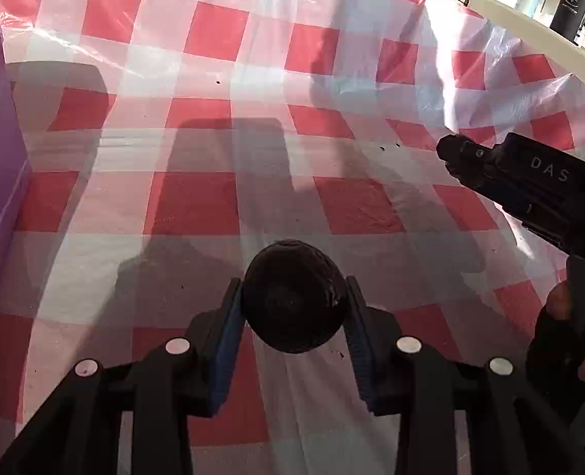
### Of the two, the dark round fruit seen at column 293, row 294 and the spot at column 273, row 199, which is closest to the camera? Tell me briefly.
The nearer one is the dark round fruit seen at column 293, row 294.

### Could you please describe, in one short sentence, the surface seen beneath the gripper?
The surface is covered with a shiny red-and-white checked cloth.

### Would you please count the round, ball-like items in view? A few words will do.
Just one.

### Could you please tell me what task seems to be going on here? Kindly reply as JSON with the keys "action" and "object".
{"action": "grasping or holding between the gripper's fingers", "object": "dark, round, plum-like item"}

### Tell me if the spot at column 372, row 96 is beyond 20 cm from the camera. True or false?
True.

